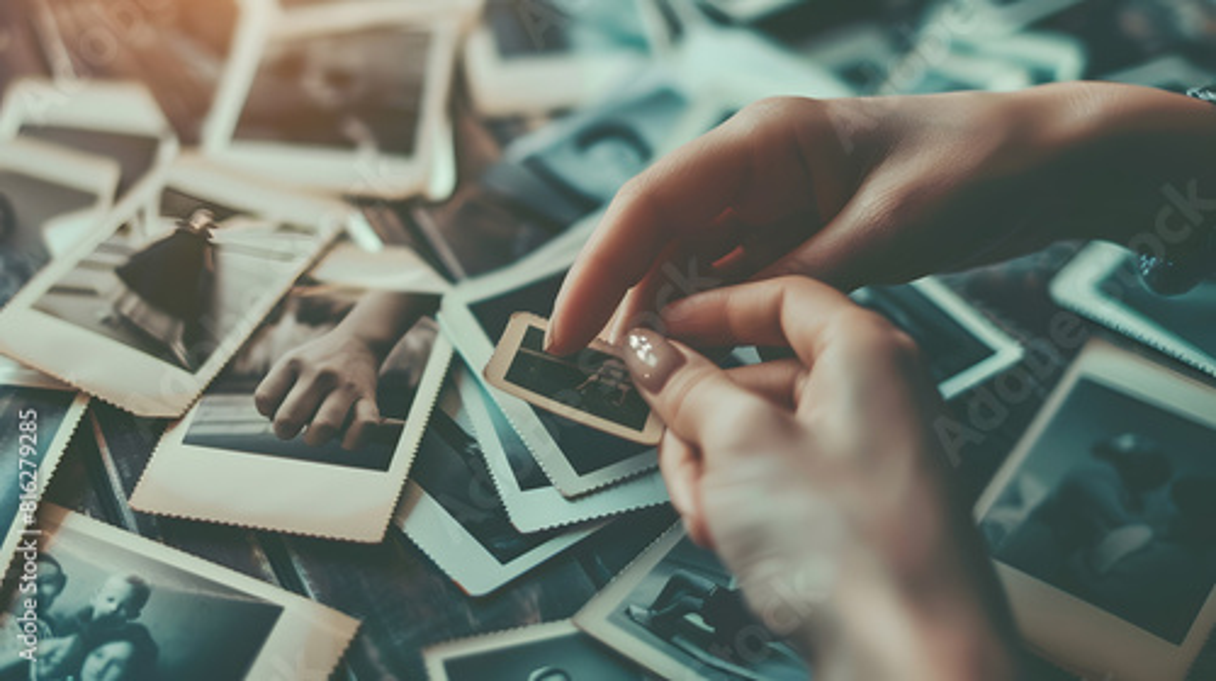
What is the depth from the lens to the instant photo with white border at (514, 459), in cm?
42.1
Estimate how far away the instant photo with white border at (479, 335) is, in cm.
44.1
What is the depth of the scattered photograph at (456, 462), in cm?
41.8
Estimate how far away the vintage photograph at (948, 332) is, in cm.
45.2
